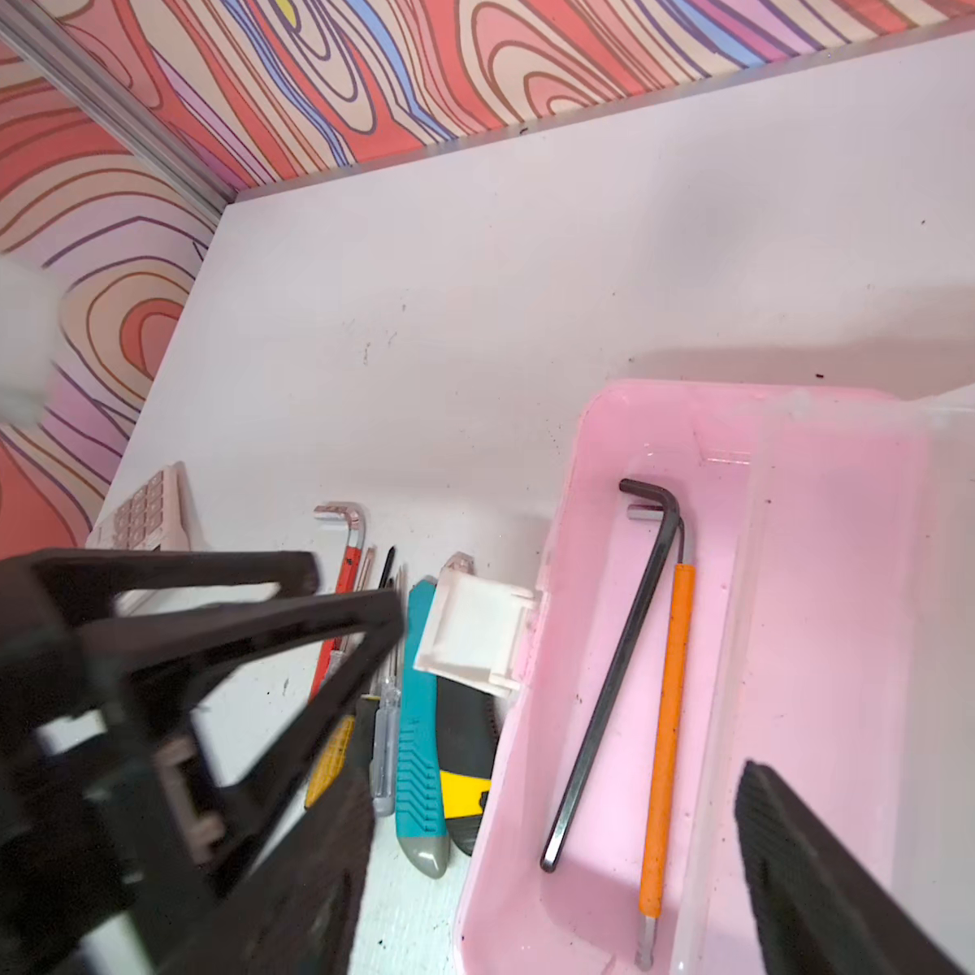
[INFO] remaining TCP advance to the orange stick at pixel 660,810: 4.4in
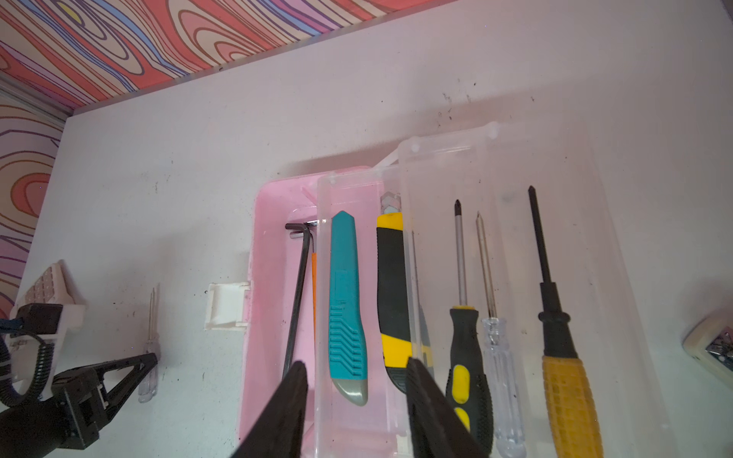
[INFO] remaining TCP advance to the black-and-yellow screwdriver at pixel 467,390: 1.3in
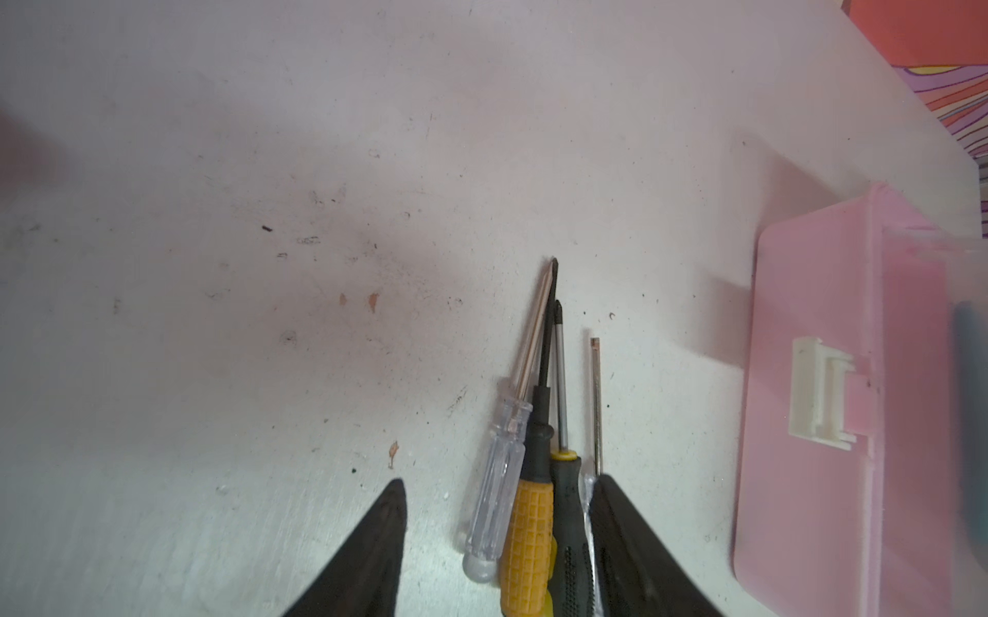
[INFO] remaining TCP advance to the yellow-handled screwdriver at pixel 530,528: 1.4in
